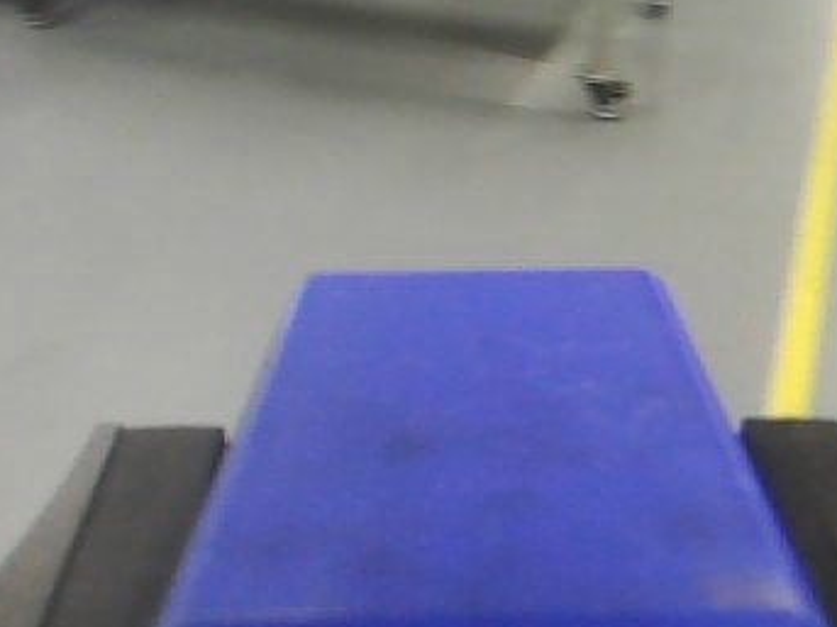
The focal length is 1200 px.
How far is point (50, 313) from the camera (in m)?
1.851
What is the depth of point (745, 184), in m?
2.262
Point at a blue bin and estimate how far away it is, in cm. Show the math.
Location: (491, 569)
Opposite edges: (193, 535), (782, 535)
Size in the image = 782 - 193 = 589 px
Actual size ≈ 4.1 cm
Distance = focal length · actual size / size in the image = 1200 · 4.1 / 589 = 8.4 cm
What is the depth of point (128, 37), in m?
2.875
